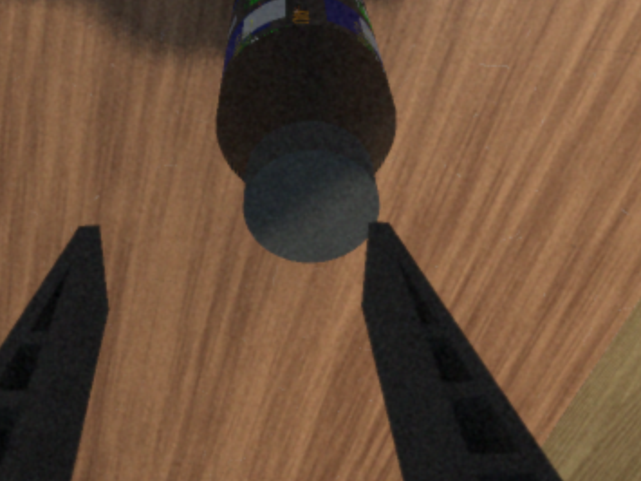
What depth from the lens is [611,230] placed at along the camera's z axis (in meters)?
0.33

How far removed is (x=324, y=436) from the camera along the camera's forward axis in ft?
1.31

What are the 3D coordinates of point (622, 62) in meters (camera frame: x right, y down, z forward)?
(0.111, -0.066, 0.279)

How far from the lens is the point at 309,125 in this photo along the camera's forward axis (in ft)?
0.53

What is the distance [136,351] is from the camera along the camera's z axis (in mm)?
358

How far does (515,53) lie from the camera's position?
27.5 cm

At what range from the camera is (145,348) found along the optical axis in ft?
1.17

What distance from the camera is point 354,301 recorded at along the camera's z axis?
1.129ft

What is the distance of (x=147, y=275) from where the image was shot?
330 mm

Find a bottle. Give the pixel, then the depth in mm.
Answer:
[304, 107], 168 mm
